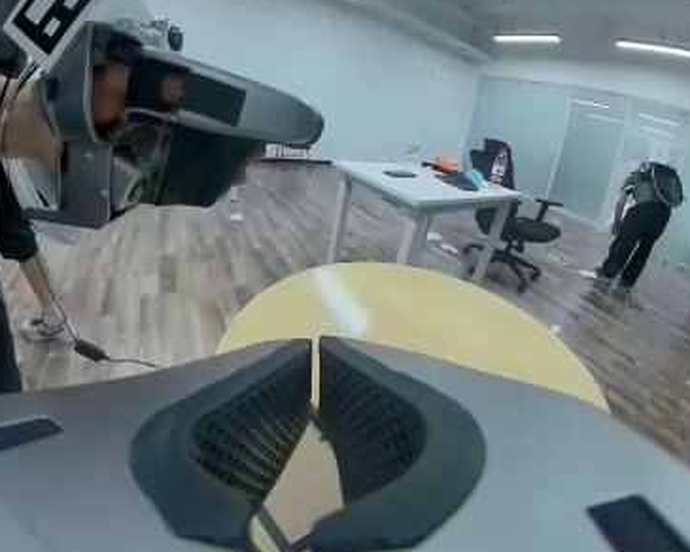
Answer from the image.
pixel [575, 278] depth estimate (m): 2.45
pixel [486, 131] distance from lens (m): 5.52
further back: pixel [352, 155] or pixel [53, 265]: pixel [352, 155]
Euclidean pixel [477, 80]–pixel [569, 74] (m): 2.19
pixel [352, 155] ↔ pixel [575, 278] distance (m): 3.95
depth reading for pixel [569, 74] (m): 3.79
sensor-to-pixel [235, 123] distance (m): 0.12
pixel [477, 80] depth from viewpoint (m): 5.39
